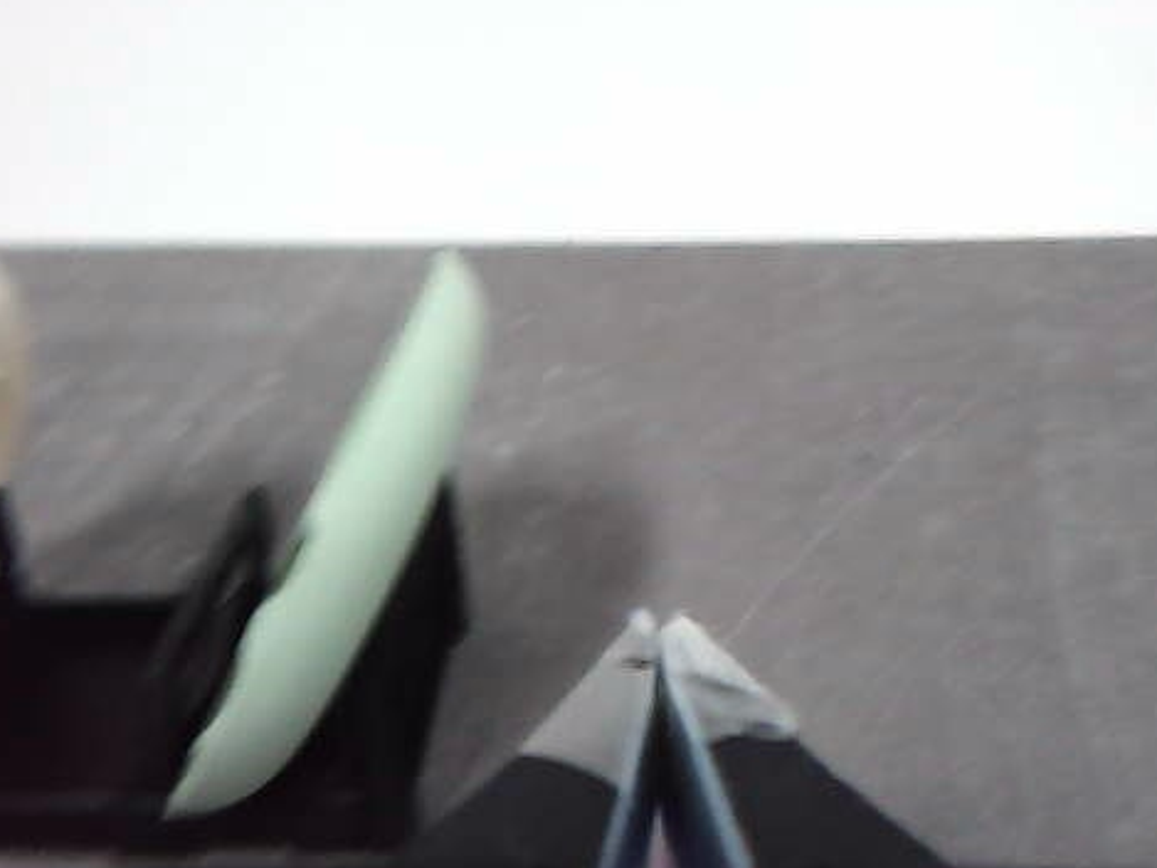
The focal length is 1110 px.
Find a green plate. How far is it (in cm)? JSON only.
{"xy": [334, 565], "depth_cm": 28.4}
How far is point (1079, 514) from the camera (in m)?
0.525
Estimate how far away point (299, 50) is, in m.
0.753
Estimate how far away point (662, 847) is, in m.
0.117
